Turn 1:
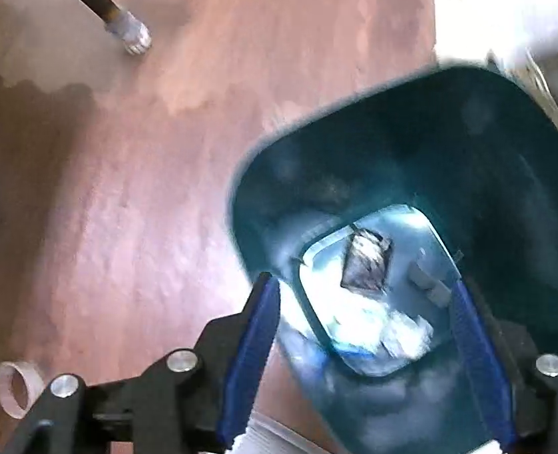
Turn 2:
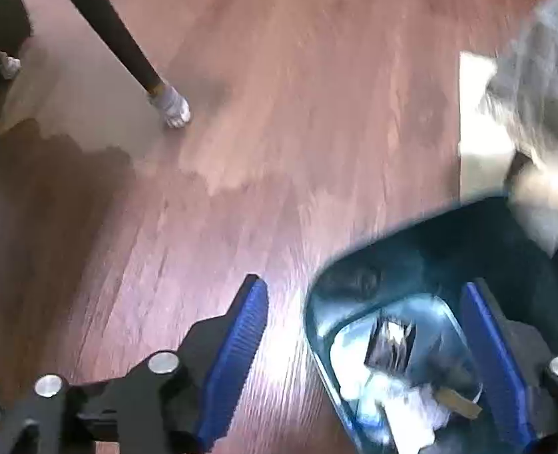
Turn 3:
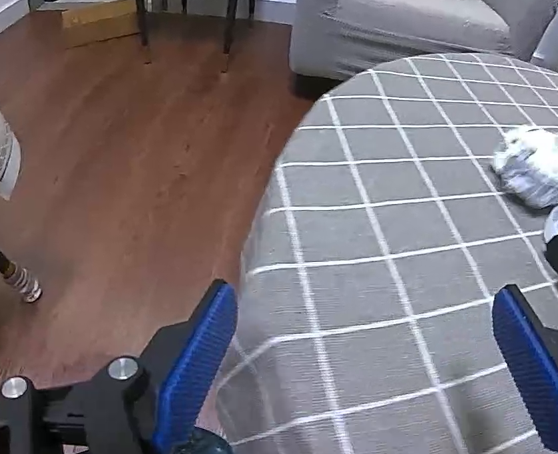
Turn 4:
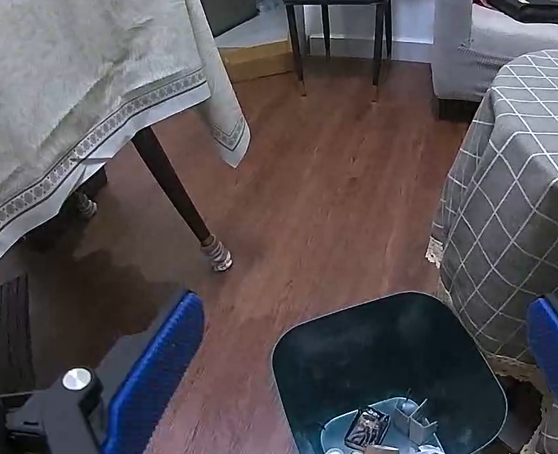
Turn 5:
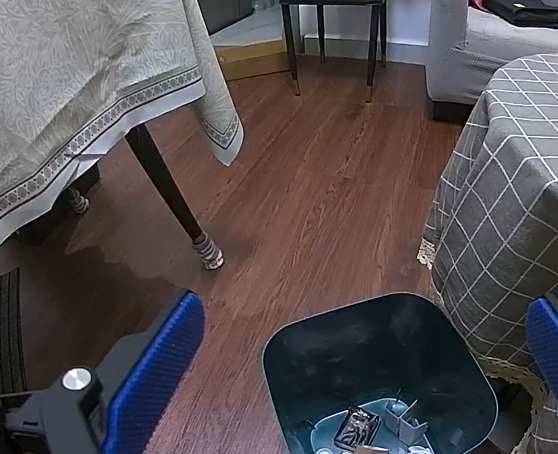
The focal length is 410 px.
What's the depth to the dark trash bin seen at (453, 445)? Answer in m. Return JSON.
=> {"answer_m": 0.492}
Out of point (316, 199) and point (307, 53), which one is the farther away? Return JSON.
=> {"answer": "point (307, 53)"}
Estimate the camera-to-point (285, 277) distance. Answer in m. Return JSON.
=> {"answer_m": 0.907}
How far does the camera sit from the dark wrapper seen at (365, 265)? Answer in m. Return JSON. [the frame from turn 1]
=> {"answer_m": 0.469}
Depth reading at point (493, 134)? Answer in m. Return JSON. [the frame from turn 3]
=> {"answer_m": 0.251}
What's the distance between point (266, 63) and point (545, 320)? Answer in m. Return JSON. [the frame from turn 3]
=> {"answer_m": 1.327}
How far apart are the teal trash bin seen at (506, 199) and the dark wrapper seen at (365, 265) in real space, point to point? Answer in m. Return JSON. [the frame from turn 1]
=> {"answer_m": 0.192}
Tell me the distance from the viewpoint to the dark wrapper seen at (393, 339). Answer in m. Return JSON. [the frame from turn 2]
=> {"answer_m": 0.499}
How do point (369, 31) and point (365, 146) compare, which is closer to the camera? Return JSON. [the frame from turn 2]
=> {"answer": "point (365, 146)"}
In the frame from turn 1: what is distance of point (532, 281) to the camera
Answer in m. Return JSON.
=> {"answer_m": 0.319}
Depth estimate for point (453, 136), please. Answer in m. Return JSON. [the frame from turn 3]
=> {"answer_m": 0.246}
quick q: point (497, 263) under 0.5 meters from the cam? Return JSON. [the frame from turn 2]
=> {"answer": true}
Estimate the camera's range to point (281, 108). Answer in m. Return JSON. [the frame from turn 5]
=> {"answer_m": 1.513}
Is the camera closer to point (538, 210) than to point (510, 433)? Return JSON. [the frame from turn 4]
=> {"answer": true}
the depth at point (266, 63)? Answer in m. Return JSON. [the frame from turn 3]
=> {"answer_m": 1.326}
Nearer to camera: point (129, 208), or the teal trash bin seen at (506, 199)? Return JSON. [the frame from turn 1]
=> {"answer": "teal trash bin seen at (506, 199)"}
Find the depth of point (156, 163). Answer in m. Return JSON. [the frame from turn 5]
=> {"answer_m": 0.746}
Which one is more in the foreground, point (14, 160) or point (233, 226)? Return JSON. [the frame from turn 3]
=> {"answer": "point (14, 160)"}
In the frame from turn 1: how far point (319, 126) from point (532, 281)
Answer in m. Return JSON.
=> {"answer_m": 0.242}
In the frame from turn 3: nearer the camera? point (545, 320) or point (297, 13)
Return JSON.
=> {"answer": "point (545, 320)"}
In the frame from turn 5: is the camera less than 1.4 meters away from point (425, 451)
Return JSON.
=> {"answer": true}
